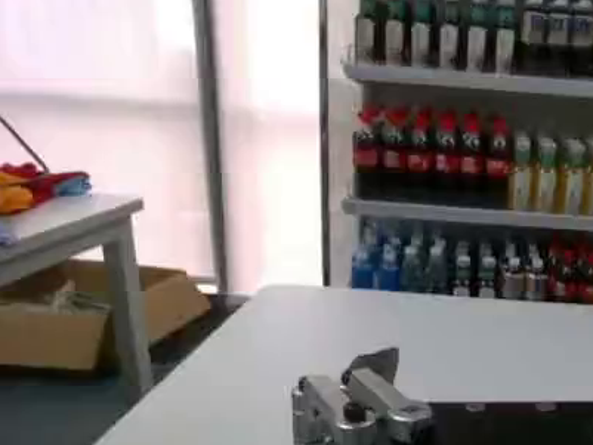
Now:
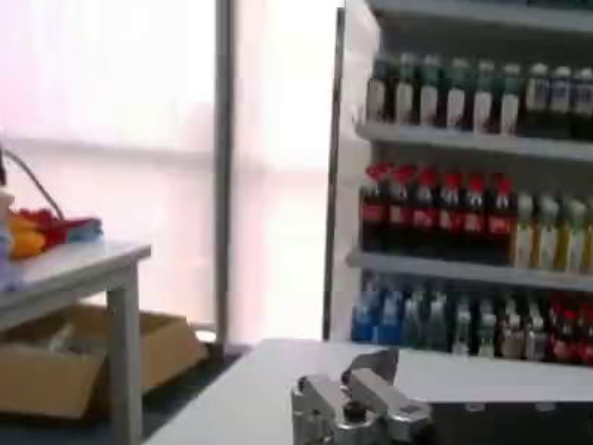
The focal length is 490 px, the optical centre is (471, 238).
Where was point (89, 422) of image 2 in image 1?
[102, 371]
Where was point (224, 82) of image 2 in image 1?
[203, 24]
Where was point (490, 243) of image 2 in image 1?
[488, 185]
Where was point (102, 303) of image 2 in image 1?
[99, 258]
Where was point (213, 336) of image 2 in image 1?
[214, 288]
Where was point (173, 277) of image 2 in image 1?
[169, 229]
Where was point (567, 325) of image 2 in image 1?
[566, 266]
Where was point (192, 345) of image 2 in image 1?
[194, 297]
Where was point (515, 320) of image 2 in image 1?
[514, 262]
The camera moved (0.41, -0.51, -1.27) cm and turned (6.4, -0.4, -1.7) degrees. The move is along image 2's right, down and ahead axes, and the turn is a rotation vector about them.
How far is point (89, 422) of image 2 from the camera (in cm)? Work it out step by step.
Match in image 1: (102, 371)
Lens distortion: small
Without the rotation = (102, 371) rotated by (-6.4, 0.4, 1.7) degrees = (89, 419)
Parallax in y = 419 - 422 = -3 px, too small to triangulate
Depth ≈ 164.3 cm
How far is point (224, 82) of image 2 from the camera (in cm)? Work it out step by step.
Match in image 1: (203, 24)
Lens distortion: small
Without the rotation = (203, 24) rotated by (-6.4, 0.4, 1.7) degrees = (224, 80)
Parallax in y = 80 - 82 = -2 px, too small to triangulate
Depth ≈ 184.6 cm
